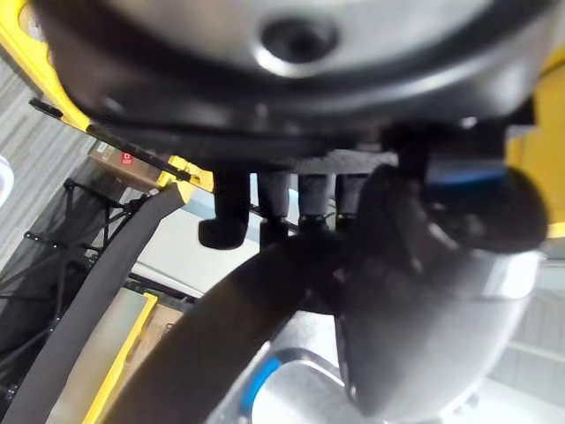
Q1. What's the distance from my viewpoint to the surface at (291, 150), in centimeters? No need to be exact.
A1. 5 cm.

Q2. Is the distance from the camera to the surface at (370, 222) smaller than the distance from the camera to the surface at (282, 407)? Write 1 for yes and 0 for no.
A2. 1

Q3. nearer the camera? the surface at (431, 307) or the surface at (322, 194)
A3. The surface at (431, 307).

